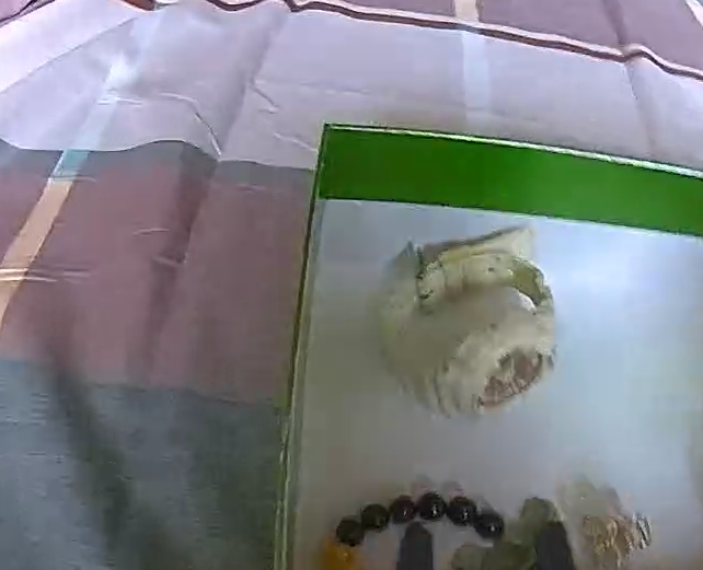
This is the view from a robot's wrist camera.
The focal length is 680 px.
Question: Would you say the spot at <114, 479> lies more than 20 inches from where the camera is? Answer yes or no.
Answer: No

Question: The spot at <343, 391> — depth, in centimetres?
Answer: 24.4 centimetres

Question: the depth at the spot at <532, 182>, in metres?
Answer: 0.239 metres

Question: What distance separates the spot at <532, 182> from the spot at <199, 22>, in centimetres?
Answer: 25.4 centimetres

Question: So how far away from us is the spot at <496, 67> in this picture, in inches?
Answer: 15.1 inches

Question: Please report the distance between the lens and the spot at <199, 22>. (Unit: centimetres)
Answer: 38.9 centimetres

